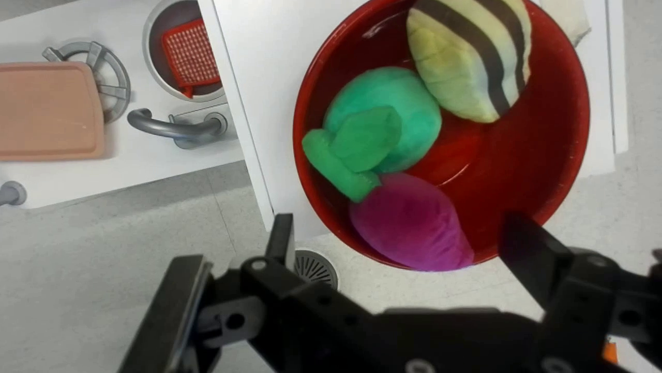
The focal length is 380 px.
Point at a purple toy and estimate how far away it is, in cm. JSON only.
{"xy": [405, 221], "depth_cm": 18.9}
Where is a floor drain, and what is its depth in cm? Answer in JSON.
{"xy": [313, 268], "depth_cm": 120.3}
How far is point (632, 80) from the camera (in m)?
1.069
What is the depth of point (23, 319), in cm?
122.6
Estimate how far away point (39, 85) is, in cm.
58.9
